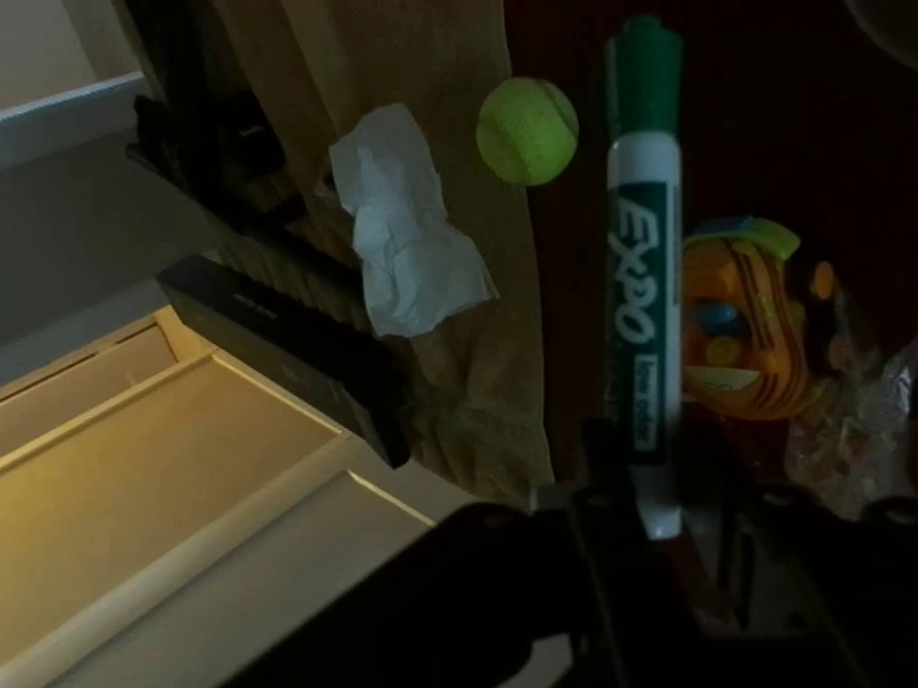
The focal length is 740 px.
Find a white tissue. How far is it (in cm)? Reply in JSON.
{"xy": [426, 276], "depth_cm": 58.4}
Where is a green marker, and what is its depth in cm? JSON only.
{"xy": [642, 52], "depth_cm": 16.4}
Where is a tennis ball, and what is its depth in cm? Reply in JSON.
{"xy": [525, 114], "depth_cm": 42.7}
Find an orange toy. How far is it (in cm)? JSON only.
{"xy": [763, 347], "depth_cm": 39.5}
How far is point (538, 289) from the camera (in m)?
0.575
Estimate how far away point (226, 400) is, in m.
3.465
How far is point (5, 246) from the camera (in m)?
1.684
